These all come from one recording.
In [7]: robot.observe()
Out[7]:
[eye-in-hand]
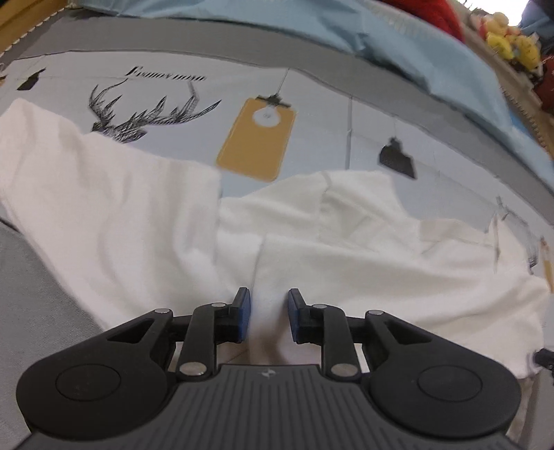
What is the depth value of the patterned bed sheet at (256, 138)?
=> 252 mm
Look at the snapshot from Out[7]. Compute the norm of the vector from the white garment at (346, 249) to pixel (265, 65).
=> 291 mm
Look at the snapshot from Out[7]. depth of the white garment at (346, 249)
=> 179 mm
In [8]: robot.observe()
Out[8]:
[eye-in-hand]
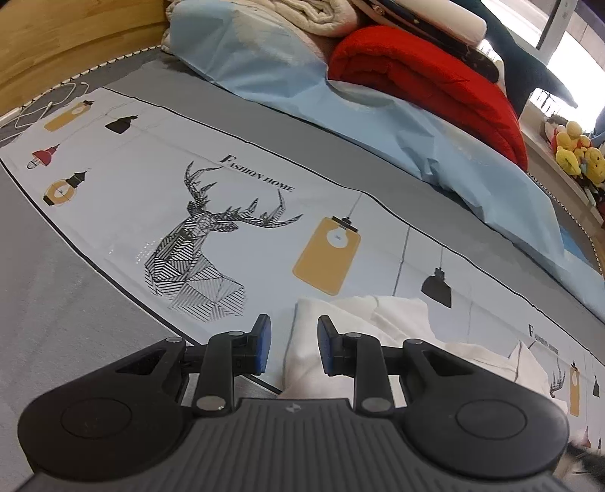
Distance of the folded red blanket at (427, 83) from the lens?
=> 475 mm
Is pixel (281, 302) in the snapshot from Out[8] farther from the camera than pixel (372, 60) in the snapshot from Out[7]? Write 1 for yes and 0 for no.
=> 0
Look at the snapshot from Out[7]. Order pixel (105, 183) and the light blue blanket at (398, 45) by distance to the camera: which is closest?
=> pixel (105, 183)
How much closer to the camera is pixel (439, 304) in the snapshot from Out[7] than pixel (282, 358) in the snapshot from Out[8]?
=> 60 mm
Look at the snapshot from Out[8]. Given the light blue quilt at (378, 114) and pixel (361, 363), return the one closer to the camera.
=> pixel (361, 363)
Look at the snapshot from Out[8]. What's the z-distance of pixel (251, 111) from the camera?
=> 532 mm
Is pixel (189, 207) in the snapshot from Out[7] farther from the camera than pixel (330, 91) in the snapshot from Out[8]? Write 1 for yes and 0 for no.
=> 0
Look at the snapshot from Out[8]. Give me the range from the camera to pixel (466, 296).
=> 375 mm
